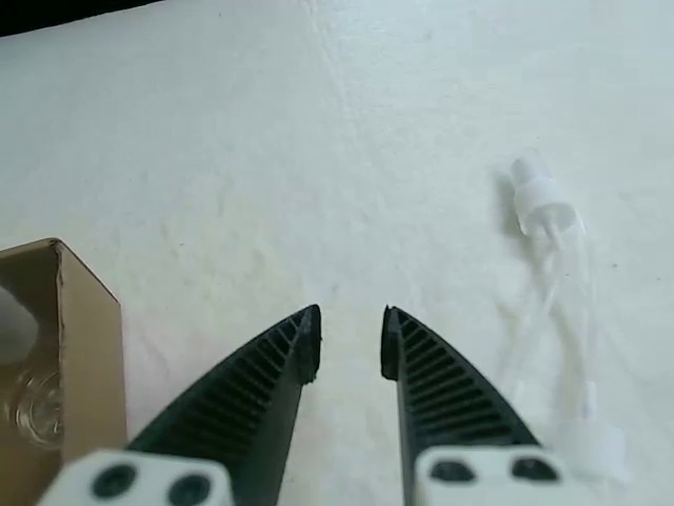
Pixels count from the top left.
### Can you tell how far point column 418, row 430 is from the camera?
Looks like 9.1 cm.

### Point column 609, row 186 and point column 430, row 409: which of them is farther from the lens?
Point column 609, row 186 is deeper.

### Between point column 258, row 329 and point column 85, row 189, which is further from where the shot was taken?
It would be point column 85, row 189.

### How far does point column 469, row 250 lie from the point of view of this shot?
Its depth is about 22.8 cm.

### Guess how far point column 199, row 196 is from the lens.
Maybe 25.4 cm.

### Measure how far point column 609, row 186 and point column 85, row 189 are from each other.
Around 27.9 cm, point to point.

